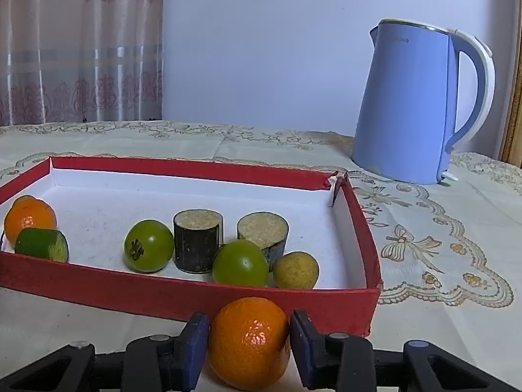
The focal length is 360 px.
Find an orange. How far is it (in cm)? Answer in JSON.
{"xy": [247, 339], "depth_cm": 13.4}
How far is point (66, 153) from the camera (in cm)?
48.7
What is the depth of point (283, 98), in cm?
116.8
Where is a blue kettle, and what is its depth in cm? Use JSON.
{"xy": [407, 137], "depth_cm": 45.7}
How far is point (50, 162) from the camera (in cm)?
35.8
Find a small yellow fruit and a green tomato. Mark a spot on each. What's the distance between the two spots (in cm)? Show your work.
Small yellow fruit: pixel (296, 271), depth ≈ 21.9 cm
Green tomato: pixel (148, 249), depth ≈ 22.7 cm
Difference across the image ≈ 9.4 cm
Depth difference = 22.7 - 21.9 = 0.8 cm
Total distance = sqrt(difference across the image^2 + depth difference^2) = sqrt(9.4^2 + 0.8^2) = 9.4 cm
